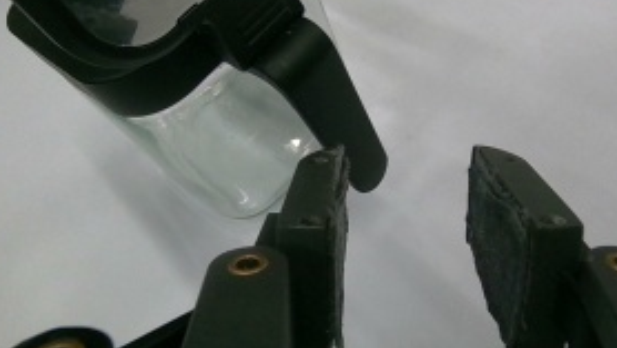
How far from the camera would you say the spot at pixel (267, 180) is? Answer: Roughly 19 centimetres.
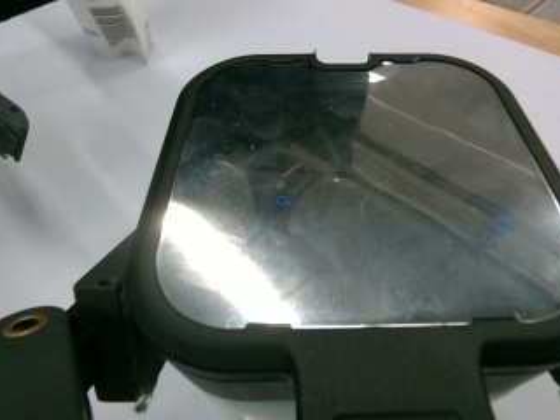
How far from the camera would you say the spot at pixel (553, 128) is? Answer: Roughly 22 centimetres.
